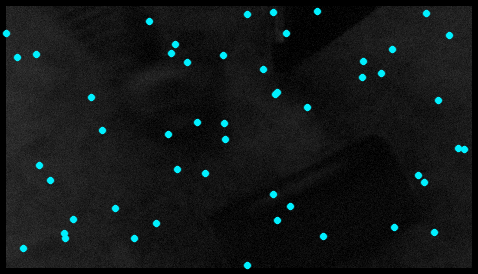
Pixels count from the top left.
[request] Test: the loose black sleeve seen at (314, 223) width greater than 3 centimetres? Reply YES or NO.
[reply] NO
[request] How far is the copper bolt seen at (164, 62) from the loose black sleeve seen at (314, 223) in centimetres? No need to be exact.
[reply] 4 centimetres
